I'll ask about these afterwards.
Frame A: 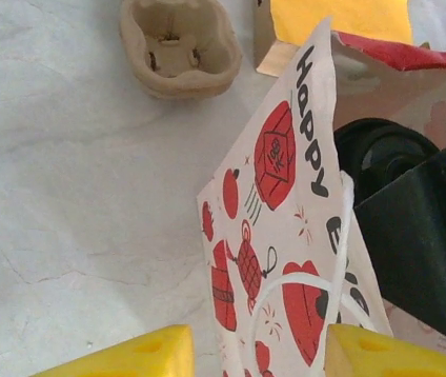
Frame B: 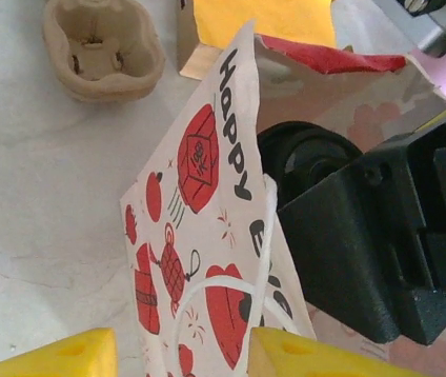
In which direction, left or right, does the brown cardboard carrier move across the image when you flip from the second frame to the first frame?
right
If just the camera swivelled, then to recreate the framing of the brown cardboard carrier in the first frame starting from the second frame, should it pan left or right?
left
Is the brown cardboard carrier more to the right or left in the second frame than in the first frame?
left
